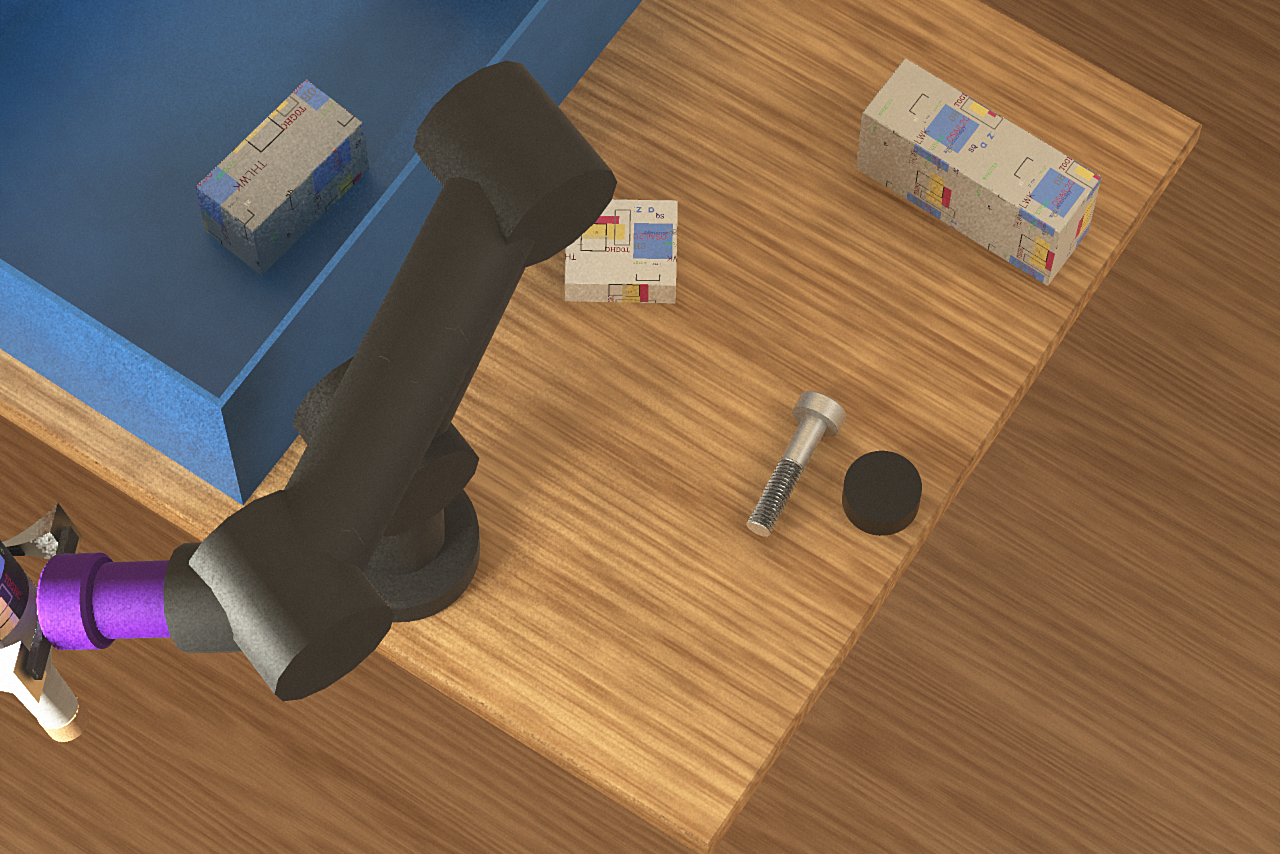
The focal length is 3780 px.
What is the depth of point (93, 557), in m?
2.36
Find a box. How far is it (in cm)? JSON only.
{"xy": [283, 177], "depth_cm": 281.7}
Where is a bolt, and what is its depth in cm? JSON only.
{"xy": [796, 456], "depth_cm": 277.6}
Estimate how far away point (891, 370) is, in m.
2.84
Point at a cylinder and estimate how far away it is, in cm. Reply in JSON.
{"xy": [881, 493], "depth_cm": 276.8}
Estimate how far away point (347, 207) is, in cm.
288.9
